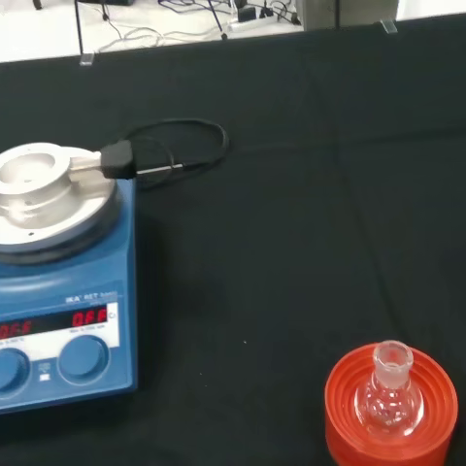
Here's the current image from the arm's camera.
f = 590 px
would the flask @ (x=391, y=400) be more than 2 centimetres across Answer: Yep.
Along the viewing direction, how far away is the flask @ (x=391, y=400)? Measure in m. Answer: 0.420
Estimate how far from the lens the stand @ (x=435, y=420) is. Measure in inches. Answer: 16.7
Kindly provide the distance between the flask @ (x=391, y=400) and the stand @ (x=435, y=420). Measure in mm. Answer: 35
